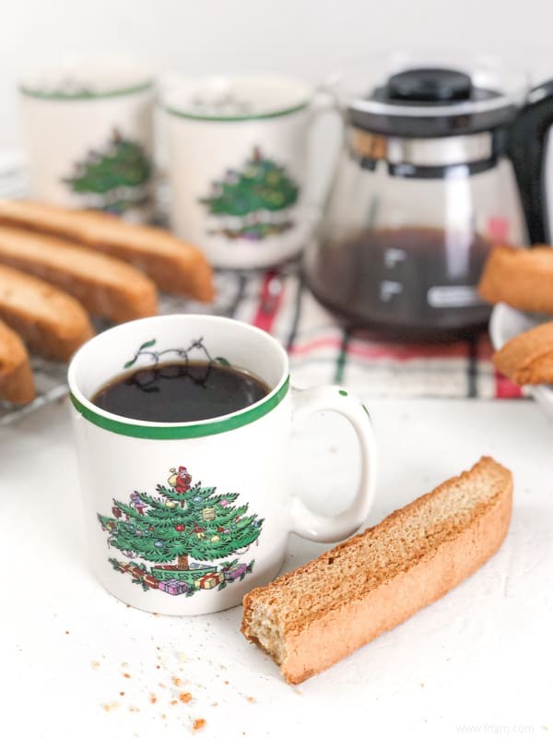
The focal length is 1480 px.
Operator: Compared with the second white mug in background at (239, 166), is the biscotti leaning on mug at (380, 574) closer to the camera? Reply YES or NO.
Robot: YES
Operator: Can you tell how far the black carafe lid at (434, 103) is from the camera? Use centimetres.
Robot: 75.8 centimetres
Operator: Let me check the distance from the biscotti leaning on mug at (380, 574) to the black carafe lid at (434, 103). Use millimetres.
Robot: 271 millimetres
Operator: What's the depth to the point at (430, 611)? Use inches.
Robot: 24.6 inches
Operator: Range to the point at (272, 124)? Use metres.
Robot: 0.860 metres
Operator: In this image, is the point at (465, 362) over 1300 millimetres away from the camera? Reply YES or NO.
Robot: NO
